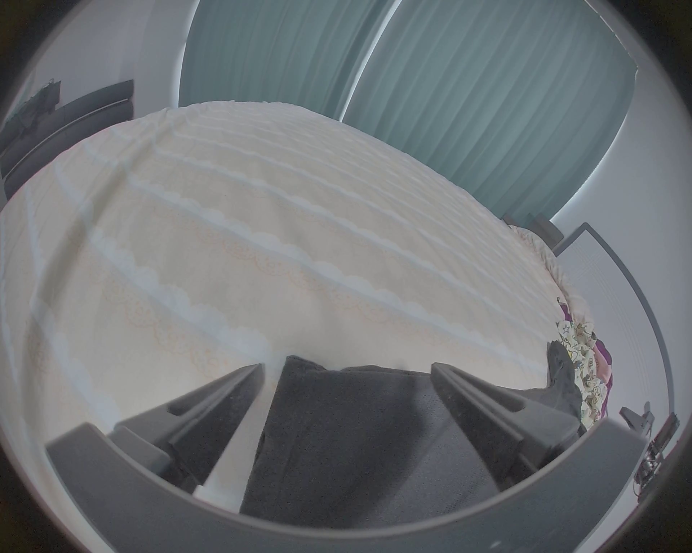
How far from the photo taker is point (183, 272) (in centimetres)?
10.2

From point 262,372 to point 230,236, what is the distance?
0.105 metres

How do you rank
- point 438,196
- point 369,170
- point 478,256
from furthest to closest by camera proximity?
point 438,196, point 369,170, point 478,256

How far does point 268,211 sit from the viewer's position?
0.168m

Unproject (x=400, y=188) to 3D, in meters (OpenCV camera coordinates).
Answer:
(0.119, -0.187, 0.366)

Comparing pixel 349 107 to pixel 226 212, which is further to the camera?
pixel 349 107

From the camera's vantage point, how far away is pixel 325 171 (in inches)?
10.89

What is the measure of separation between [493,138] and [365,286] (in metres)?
1.470

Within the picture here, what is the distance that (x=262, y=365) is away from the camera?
9.2 centimetres

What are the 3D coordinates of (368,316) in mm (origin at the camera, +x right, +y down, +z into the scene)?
(18, 30, 138)

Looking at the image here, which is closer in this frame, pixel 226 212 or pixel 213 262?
pixel 213 262

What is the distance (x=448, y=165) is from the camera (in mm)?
1053

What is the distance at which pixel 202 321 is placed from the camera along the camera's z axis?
91 mm

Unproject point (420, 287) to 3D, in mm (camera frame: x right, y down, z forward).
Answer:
(77, 10, 184)

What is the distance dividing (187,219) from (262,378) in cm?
14.1

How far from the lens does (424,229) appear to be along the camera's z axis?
0.278m

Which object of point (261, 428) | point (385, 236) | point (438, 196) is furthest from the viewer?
point (438, 196)

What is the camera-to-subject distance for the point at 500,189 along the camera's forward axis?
3.446 feet

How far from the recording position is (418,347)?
0.451 ft

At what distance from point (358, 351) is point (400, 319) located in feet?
0.162

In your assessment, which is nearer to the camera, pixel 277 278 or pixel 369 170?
pixel 277 278

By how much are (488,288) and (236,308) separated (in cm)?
33.1

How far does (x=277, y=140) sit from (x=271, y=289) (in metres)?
0.341
